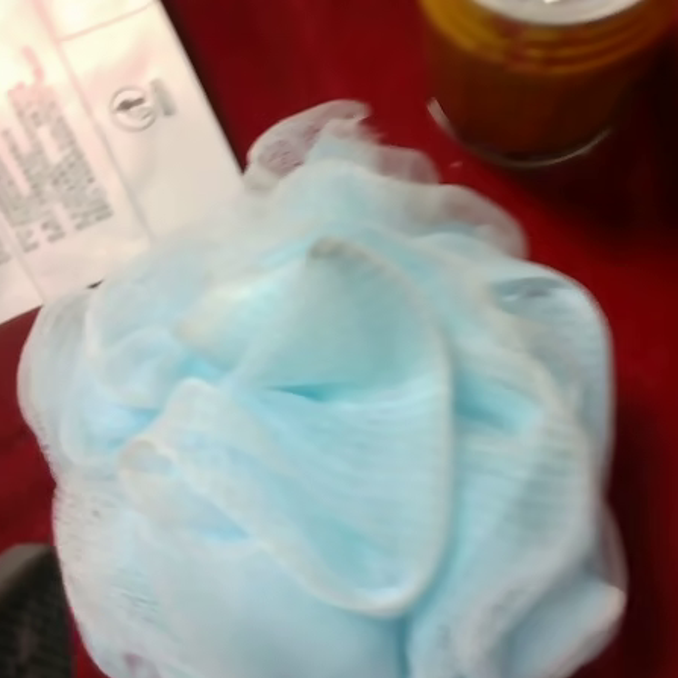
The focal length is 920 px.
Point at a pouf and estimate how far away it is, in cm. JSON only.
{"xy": [346, 442], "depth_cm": 16.5}
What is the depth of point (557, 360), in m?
0.189
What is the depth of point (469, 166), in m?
0.279
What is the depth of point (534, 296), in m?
0.199
